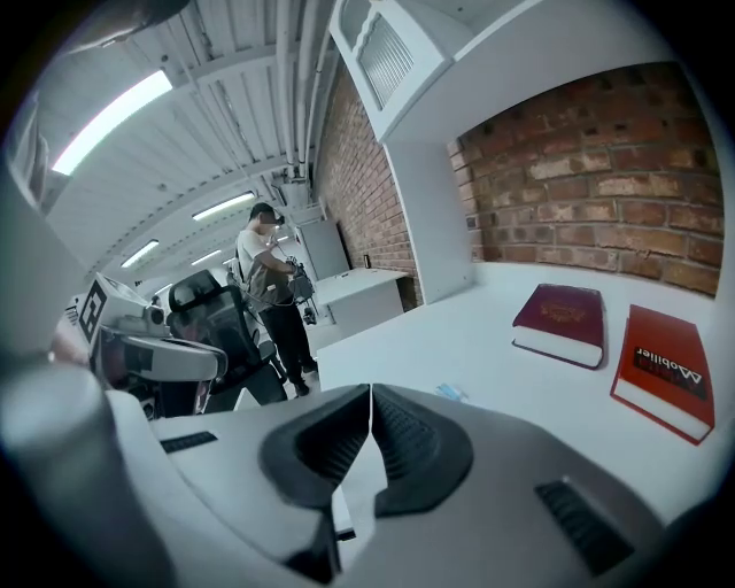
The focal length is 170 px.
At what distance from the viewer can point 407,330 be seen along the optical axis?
436 millimetres

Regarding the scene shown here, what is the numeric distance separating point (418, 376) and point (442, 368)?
1.80 inches

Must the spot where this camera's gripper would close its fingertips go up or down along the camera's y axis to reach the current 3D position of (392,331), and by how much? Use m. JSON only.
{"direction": "down", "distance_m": 0.036}

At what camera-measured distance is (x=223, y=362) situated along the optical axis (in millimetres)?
131

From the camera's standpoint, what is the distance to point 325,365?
1.261ft

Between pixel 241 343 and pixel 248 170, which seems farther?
pixel 248 170

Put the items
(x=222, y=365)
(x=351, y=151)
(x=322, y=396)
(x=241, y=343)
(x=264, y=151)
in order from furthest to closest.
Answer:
(x=264, y=151), (x=351, y=151), (x=241, y=343), (x=222, y=365), (x=322, y=396)

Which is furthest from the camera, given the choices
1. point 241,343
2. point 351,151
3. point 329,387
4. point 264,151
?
point 264,151

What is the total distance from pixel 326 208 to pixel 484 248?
9.399ft

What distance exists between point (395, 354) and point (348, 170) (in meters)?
1.699

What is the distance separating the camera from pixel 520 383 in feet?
0.627

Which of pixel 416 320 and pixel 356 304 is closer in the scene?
pixel 416 320

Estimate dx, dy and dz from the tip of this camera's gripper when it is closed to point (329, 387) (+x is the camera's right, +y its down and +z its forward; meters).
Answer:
(-0.075, 0.123, 0.206)

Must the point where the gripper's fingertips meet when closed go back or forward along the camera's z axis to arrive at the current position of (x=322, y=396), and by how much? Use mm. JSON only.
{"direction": "back", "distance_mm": 20}

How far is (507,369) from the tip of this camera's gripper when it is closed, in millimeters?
262

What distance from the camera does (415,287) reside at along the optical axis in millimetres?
1161

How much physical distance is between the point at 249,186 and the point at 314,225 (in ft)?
6.378

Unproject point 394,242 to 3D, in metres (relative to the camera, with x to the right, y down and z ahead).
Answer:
(0.170, -0.392, 1.191)

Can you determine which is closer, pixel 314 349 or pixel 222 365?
pixel 222 365

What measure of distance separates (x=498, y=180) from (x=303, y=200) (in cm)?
427.9

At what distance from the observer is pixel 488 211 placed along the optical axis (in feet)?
1.608

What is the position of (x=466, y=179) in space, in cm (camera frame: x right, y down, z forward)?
(34.6, -42.6, 50.5)

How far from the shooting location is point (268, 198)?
3.306 m

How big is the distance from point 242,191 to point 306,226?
2.011 metres

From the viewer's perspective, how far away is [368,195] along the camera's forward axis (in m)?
1.269

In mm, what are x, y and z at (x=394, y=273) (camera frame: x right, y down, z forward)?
(172, -173, 1230)

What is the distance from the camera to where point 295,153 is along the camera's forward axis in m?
1.914
